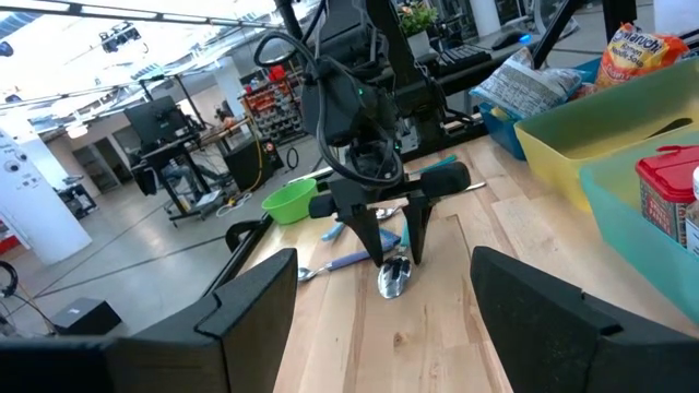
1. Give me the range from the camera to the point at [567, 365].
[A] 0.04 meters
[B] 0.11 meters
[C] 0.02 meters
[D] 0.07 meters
[D]
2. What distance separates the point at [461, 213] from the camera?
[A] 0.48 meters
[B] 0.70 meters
[A]
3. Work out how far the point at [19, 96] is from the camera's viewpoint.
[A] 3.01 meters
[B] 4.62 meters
[B]
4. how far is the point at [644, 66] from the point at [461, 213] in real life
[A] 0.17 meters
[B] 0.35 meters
[B]
